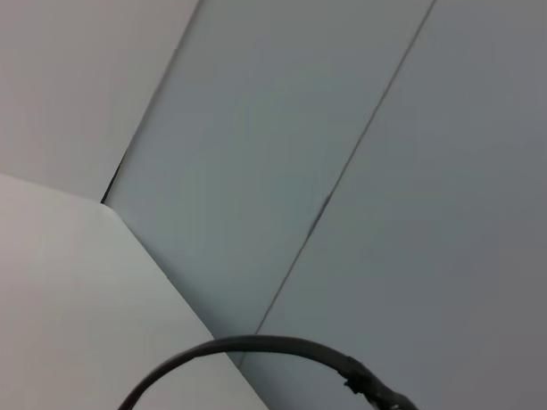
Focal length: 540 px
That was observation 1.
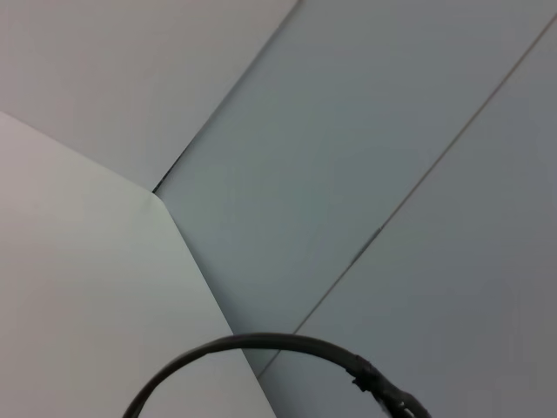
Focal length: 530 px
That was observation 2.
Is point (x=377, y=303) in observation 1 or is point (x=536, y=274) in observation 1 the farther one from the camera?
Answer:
point (x=377, y=303) in observation 1
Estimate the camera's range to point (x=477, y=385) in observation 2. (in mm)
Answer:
roughly 412 mm
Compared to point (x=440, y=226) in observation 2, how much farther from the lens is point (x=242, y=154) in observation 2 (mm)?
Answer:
roughly 254 mm
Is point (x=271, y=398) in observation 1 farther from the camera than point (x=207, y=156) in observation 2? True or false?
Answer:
false
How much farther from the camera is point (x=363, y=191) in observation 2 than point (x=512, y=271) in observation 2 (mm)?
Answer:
roughly 145 mm
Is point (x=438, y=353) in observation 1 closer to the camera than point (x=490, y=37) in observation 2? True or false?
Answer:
true
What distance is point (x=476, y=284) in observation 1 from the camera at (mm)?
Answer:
roughly 417 mm
